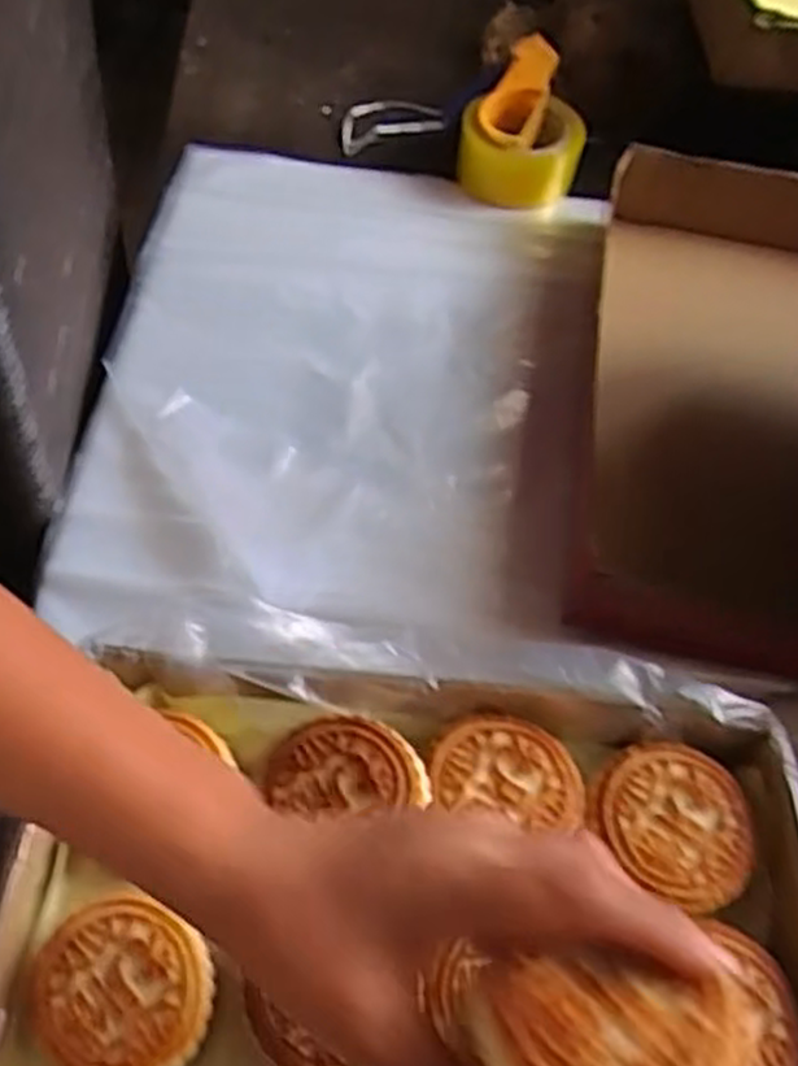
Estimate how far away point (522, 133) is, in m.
0.859
